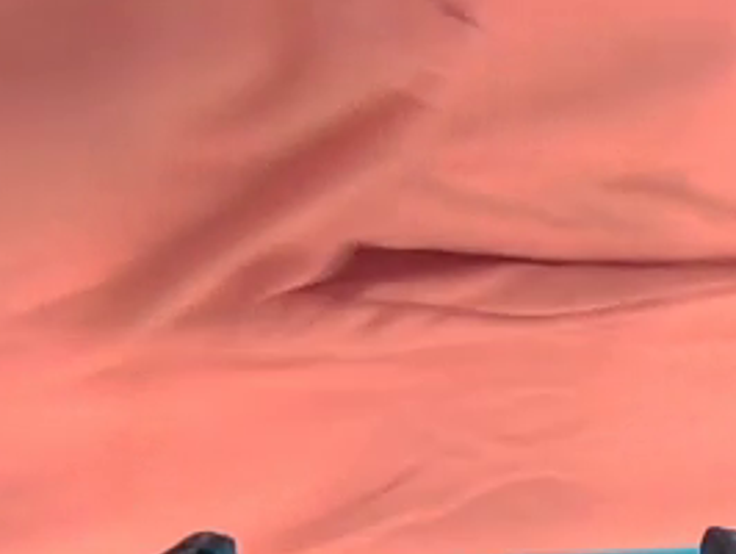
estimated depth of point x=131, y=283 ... 229 mm.
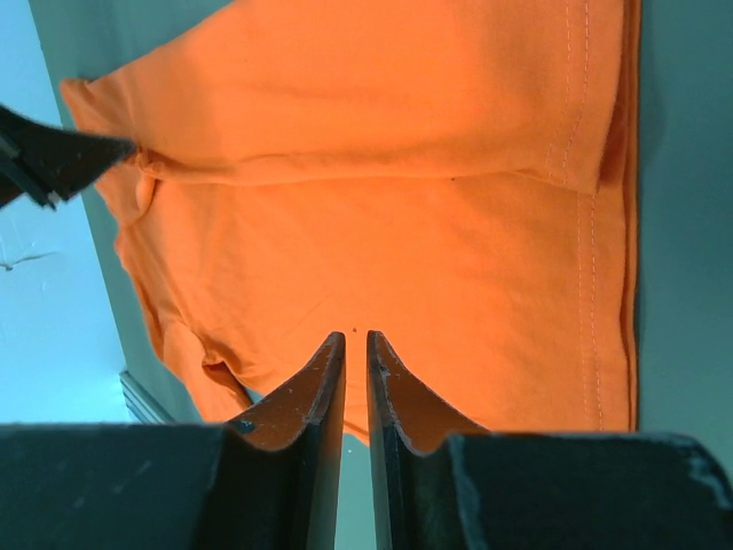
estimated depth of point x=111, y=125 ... 476 mm.
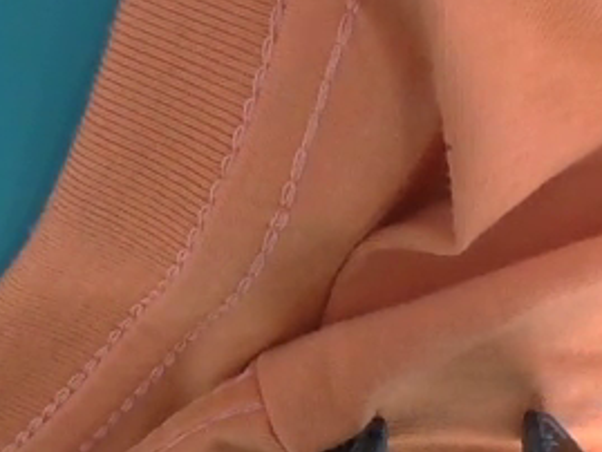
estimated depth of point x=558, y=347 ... 129 mm.
